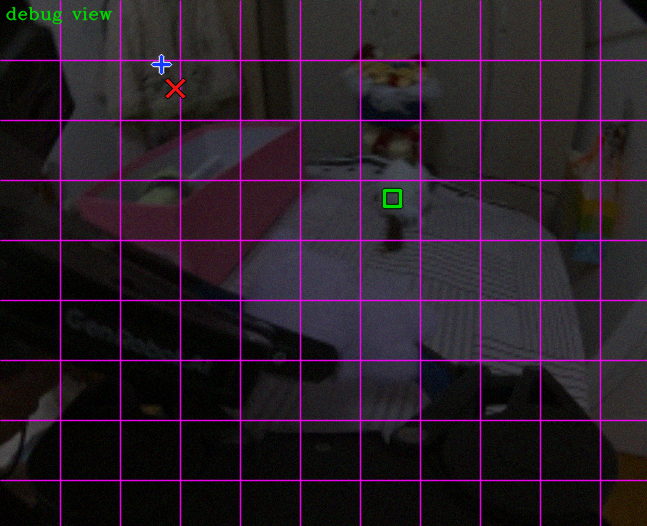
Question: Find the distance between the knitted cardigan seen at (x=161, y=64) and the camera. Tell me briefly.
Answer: It's about 73.5 centimeters away.

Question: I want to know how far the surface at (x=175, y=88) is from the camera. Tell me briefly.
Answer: It's roughly 82.2 centimeters from the lens.

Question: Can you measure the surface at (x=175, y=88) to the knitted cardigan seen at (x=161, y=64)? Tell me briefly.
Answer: roughly 11.2 centimeters

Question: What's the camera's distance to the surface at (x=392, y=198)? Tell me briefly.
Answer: Around 36.3 centimeters.

